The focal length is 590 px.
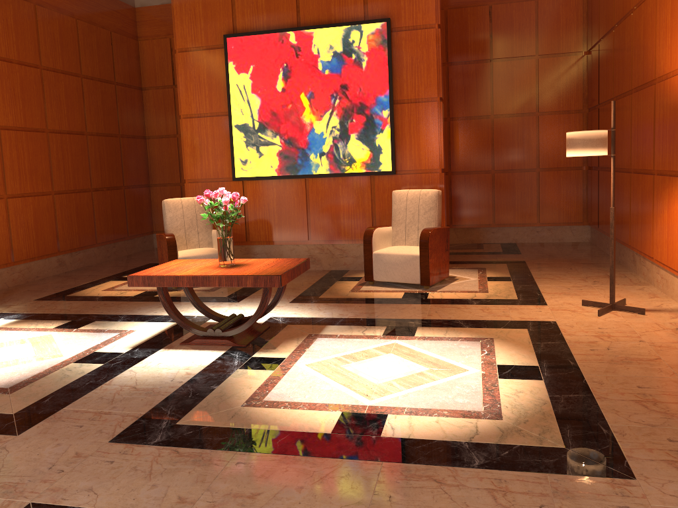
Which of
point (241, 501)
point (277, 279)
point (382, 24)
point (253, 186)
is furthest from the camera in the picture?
point (253, 186)

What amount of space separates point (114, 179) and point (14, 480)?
7041mm

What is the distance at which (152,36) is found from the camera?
9627 mm

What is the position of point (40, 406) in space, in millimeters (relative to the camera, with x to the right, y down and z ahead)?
(-1655, 975, 3248)

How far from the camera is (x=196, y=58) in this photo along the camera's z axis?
7.16 m

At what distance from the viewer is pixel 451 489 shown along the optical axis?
2245 millimetres

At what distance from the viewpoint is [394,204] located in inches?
250

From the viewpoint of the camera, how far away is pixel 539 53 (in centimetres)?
831

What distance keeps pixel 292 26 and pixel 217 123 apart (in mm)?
1471

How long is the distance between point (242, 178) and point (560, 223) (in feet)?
15.3

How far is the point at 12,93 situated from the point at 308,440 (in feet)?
20.6

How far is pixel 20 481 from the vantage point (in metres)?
2.44

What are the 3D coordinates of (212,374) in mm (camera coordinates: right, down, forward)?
(-781, 894, 3633)

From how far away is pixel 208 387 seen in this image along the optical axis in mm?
3413

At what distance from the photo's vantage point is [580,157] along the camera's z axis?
8.36 meters

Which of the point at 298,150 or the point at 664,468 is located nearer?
the point at 664,468

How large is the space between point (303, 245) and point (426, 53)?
2.66 meters

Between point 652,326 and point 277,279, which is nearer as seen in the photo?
point 277,279

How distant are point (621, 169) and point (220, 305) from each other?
15.0 feet

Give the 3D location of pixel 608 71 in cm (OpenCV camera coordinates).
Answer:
(319, -189, 696)

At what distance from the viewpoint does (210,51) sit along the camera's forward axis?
7.11 m

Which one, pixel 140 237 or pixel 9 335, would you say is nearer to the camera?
pixel 9 335

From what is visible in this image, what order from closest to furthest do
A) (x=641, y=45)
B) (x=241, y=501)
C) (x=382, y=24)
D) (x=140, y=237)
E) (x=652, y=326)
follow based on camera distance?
(x=241, y=501) → (x=652, y=326) → (x=641, y=45) → (x=382, y=24) → (x=140, y=237)
